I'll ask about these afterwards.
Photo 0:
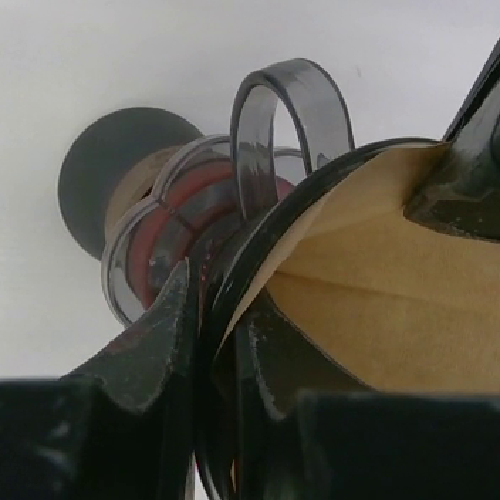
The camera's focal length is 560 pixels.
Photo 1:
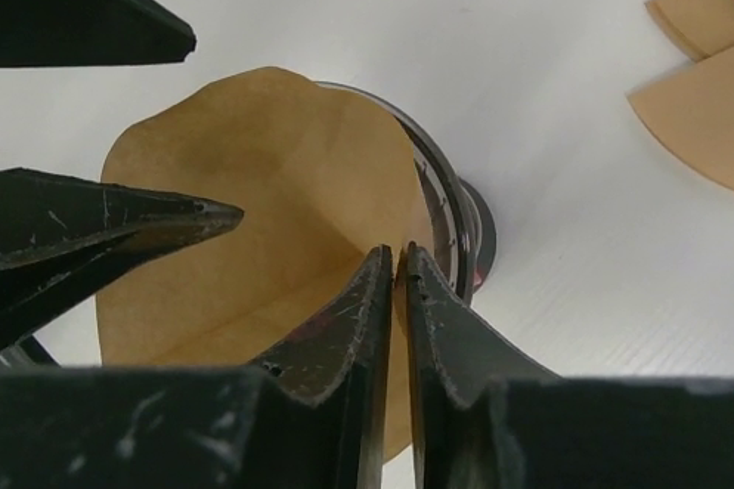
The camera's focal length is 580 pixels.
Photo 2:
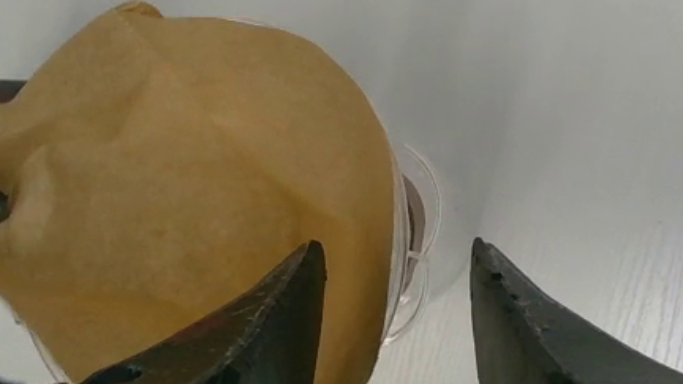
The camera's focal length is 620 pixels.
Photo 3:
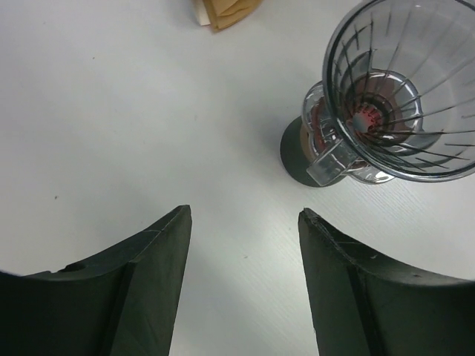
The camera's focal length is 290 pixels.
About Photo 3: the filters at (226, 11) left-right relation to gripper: left
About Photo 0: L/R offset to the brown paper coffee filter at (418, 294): right: 2.2 inches
